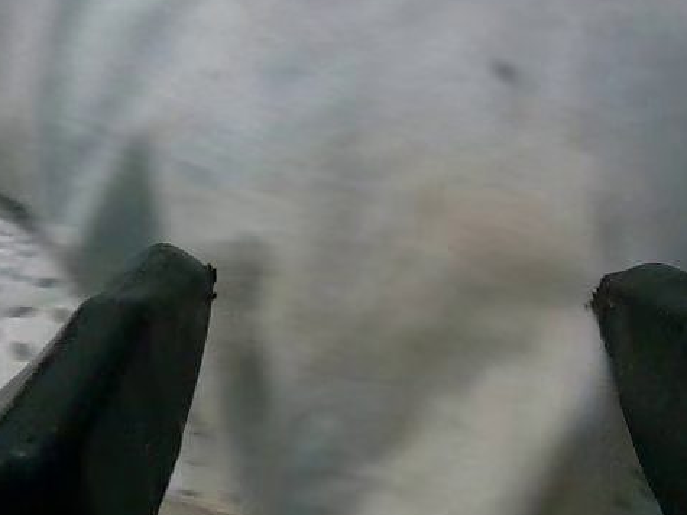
<question>How far away does the blurred white pillow seen at x=385, y=129 sit from the point where this was shot?
Options: 35.4 centimeters | 10.2 centimeters | 19.0 centimeters | 5.5 centimeters</question>
<answer>10.2 centimeters</answer>
<question>Distance of the spot at x=376, y=175 from the lens?
Options: 43.9 centimeters | 10.2 centimeters | 4.9 centimeters | 21.2 centimeters</question>
<answer>10.2 centimeters</answer>
<question>Estimate how far from the lens the spot at x=676, y=287 is.
Options: 16.5 centimeters | 8.4 centimeters</question>
<answer>8.4 centimeters</answer>
<question>What's the distance to the spot at x=440, y=112 from the camera position?
Options: 6.1 centimeters | 17.1 centimeters | 10.2 centimeters</question>
<answer>10.2 centimeters</answer>
<question>In the actual world, the blurred white pillow seen at x=385, y=129 is how far from the spot at x=676, y=287?
Options: 5.2 centimeters | 1.9 centimeters | 3.2 centimeters | 8.5 centimeters</question>
<answer>5.2 centimeters</answer>
<question>Could you estimate how far the spot at x=177, y=185 is from the camera?
Options: 3.7 centimeters | 6.5 centimeters | 11.4 centimeters</question>
<answer>11.4 centimeters</answer>
<question>At what distance from the camera does the spot at x=411, y=375 appear?
Options: 7.0 centimeters | 10.3 centimeters</question>
<answer>10.3 centimeters</answer>
<question>I'm wondering how far the spot at x=177, y=185 is from the spot at x=316, y=486.
Options: 3.9 centimeters | 6.2 centimeters</question>
<answer>6.2 centimeters</answer>
